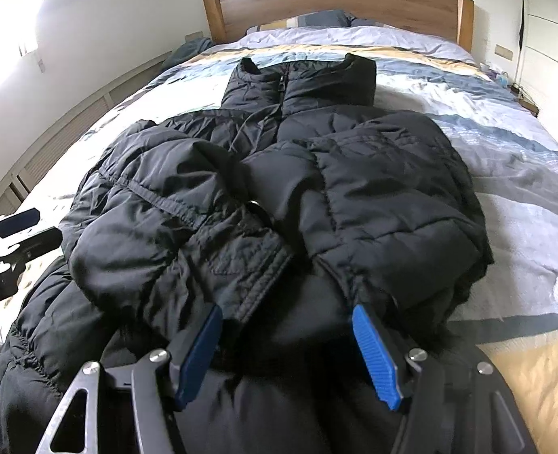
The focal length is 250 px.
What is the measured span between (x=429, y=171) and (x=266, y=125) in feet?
0.78

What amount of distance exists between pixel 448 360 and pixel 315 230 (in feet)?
0.41

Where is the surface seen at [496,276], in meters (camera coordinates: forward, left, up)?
(0.183, -0.230, -0.049)

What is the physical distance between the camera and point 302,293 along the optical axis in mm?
128

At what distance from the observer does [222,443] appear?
0.08 metres

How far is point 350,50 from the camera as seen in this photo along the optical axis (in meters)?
0.93

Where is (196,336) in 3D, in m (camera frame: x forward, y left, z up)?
(0.085, 0.032, -0.042)

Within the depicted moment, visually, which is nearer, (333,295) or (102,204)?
(333,295)

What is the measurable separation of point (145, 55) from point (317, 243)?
2140 millimetres

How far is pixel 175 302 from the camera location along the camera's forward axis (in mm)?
125

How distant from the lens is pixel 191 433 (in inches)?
3.48

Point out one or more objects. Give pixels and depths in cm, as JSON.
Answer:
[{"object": "sleeve cuff", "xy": [251, 276], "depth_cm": 12.7}]

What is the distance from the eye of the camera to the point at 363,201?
0.15m

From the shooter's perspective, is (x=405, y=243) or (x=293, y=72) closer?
(x=405, y=243)

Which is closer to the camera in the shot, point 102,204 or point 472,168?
point 102,204

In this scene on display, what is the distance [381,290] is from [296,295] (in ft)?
0.15

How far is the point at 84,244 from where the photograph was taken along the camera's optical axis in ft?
0.50

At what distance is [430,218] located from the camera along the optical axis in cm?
13.8
